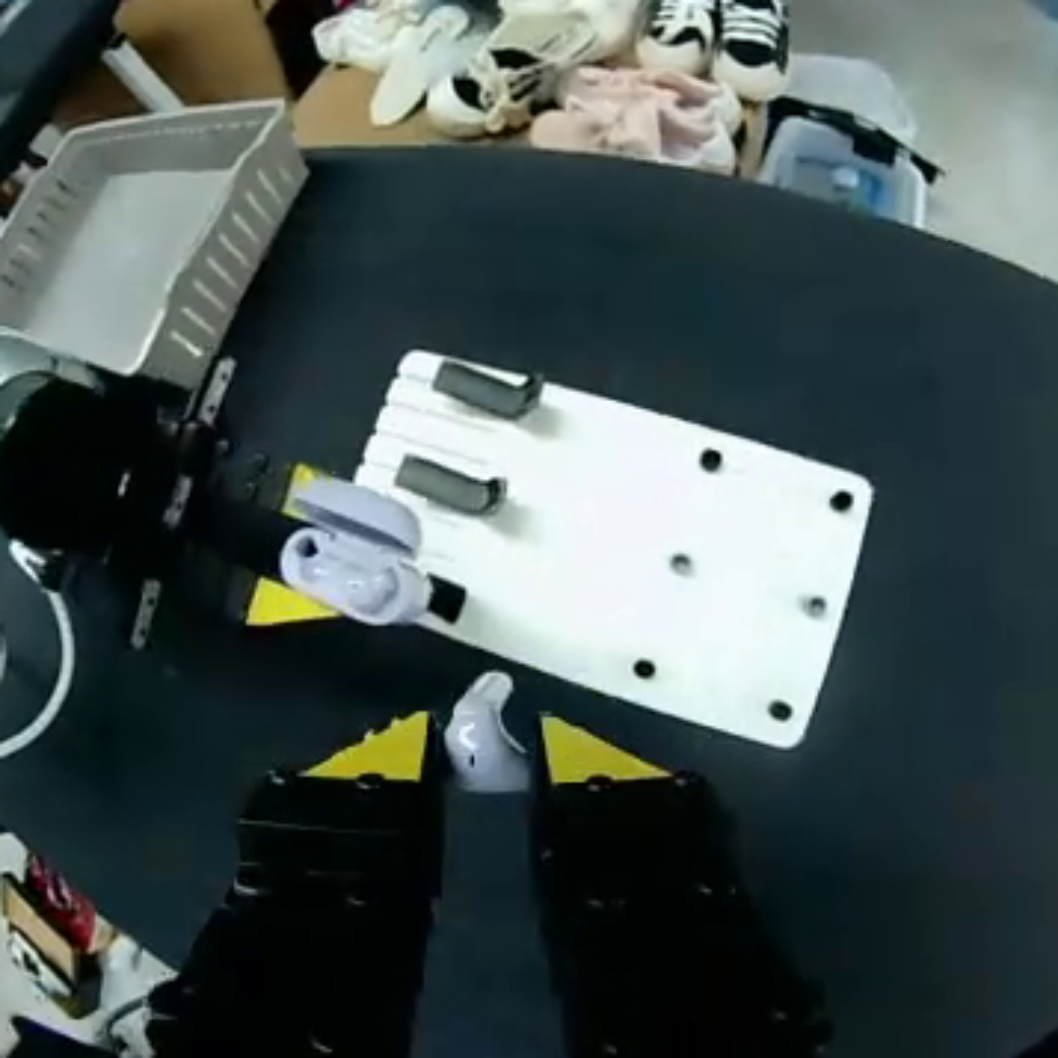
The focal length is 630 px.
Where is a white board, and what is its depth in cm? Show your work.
Pixel: (662, 567)
Edges: (560, 675), (642, 409)
Size in pixels = √((642 - 560)² + (675 - 409)²) = 278 px
Physical size ≈ 15.8 cm
Distance from the camera = focal length · physical size / size in pixels = 630 · 15.8 / 278 = 35.8 cm
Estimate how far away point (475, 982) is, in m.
0.30
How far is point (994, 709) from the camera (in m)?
0.27
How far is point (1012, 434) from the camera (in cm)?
29.9
